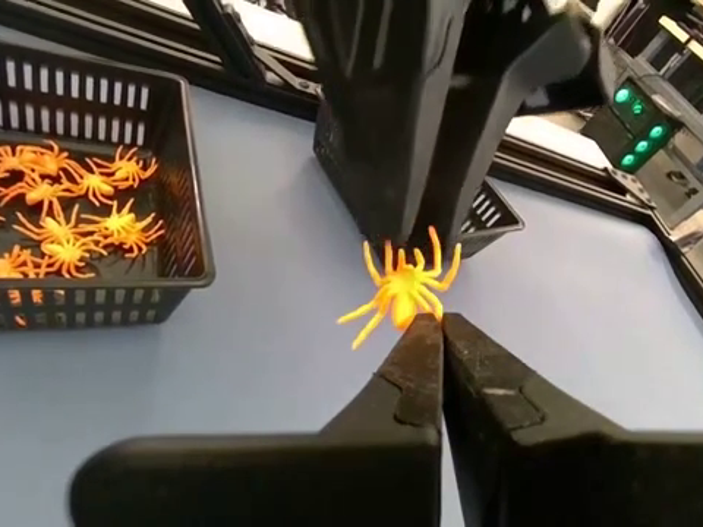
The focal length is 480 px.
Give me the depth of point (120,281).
approx. 19.3 centimetres
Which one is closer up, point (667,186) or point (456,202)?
point (456,202)
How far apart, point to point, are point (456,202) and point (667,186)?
approx. 371.0 centimetres
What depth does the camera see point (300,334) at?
approx. 27.6 centimetres
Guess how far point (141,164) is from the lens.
approx. 29.7 centimetres
